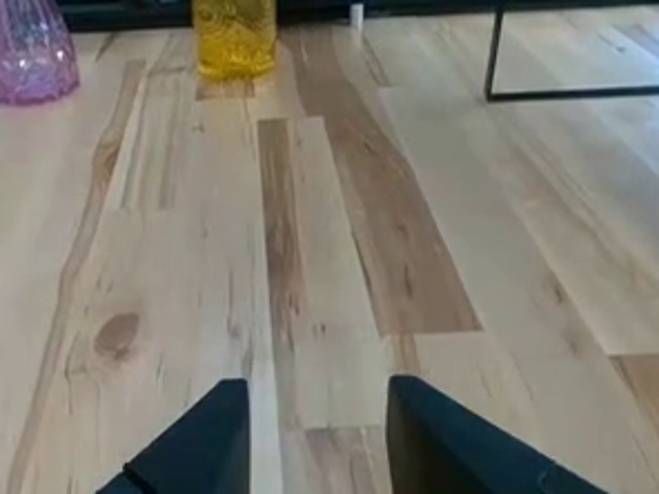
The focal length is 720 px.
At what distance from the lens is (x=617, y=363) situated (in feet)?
0.964

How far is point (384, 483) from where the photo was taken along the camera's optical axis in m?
0.241

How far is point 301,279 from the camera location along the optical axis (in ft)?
1.109

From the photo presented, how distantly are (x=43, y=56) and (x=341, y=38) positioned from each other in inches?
10.09

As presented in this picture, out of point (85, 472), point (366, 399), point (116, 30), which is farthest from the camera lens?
point (116, 30)

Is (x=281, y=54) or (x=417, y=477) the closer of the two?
(x=417, y=477)

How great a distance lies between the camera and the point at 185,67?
22.80 inches

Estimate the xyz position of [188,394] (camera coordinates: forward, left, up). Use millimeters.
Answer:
(272, 55, -57)

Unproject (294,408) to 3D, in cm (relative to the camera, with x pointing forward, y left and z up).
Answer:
(26.8, 1.3, -6.0)

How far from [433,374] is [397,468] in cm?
19.2

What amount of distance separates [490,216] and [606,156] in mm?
107

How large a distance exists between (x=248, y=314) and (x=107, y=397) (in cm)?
7.2

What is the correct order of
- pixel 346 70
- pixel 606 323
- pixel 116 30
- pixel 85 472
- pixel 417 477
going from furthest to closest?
pixel 116 30 → pixel 346 70 → pixel 606 323 → pixel 85 472 → pixel 417 477

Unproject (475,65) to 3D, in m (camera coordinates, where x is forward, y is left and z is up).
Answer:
(0.581, -0.110, 0.139)

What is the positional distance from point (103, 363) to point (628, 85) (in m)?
0.431

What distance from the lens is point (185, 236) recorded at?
14.51 inches

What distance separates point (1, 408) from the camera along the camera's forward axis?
0.262 metres

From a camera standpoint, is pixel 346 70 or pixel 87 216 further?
pixel 346 70

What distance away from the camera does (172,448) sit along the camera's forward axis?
7.8 centimetres

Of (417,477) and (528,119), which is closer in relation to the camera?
(417,477)

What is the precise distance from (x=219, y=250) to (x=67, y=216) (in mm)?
92

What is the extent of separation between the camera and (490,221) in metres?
0.385

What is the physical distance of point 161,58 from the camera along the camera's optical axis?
23.64 inches
